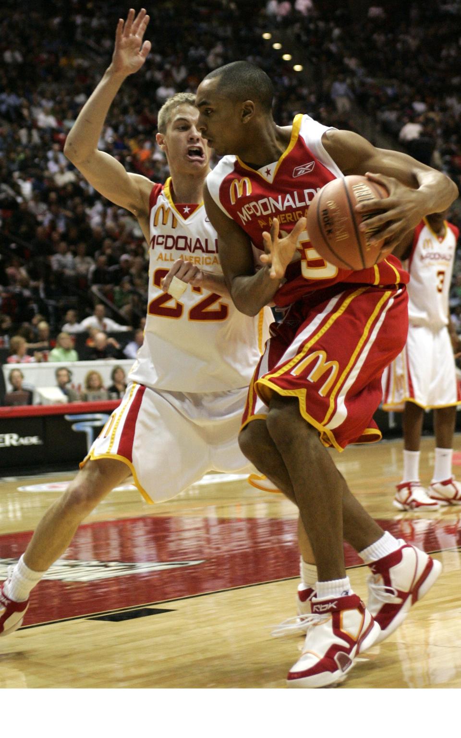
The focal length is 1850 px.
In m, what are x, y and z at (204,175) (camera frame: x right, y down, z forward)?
(-0.10, -0.74, 7.13)

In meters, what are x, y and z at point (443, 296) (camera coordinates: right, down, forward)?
(1.42, -0.48, 12.39)

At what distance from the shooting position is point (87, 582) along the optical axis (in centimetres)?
792

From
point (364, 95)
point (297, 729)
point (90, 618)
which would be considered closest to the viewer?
point (297, 729)

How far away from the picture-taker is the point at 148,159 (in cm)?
3083

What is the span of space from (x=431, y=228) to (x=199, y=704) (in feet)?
27.1

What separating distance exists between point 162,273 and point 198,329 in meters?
0.26

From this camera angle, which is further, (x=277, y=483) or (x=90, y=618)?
(x=90, y=618)

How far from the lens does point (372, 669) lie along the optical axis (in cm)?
514

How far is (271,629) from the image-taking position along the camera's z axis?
614 cm

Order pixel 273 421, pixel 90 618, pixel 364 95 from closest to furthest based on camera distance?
pixel 273 421, pixel 90 618, pixel 364 95

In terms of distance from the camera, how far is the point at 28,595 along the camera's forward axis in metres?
6.04

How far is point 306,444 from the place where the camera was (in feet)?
16.7

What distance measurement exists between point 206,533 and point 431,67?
33.2 metres

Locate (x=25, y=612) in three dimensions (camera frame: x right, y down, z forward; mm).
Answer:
(-695, 824, 6272)

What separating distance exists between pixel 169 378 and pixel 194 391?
4.1 inches

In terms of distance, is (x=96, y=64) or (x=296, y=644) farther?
(x=96, y=64)

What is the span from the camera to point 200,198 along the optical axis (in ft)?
23.4

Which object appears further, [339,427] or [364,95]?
[364,95]

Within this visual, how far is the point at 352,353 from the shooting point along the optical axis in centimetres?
531

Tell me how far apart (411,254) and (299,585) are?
20.3ft

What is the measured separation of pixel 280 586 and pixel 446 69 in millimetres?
35946

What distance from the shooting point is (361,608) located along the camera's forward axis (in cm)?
508
